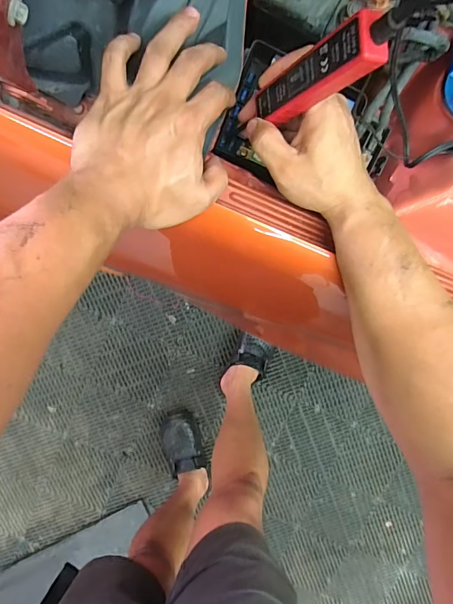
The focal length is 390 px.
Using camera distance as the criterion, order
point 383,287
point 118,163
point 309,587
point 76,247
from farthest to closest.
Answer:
point 309,587 → point 383,287 → point 118,163 → point 76,247

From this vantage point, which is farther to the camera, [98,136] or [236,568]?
[236,568]

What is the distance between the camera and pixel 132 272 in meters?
0.73

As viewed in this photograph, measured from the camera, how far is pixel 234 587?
55.9cm

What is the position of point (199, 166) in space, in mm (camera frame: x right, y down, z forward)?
(-21, -106, 307)

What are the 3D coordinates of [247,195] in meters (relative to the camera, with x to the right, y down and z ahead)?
(0.020, -0.103, 0.379)

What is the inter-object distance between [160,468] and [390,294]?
1164mm

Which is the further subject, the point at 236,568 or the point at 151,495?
the point at 151,495

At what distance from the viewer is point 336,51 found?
0.816 feet

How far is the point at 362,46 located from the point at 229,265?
52.5 cm

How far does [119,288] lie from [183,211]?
2.910ft

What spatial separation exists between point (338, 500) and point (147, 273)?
1.04 m

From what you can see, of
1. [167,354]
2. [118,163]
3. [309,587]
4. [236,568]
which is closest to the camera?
[118,163]

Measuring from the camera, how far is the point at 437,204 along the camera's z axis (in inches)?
15.88

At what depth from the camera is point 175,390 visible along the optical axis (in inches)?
48.32

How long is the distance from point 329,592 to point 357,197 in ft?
5.00

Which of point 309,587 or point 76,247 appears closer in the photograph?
point 76,247

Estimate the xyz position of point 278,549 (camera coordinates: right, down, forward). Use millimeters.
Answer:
(177, 830, 1330)

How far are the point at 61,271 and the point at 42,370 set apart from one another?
1123 mm

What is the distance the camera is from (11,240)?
0.22 metres

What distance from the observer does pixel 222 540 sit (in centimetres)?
63.1

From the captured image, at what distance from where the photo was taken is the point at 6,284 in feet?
0.67

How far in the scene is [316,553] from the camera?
4.394 feet
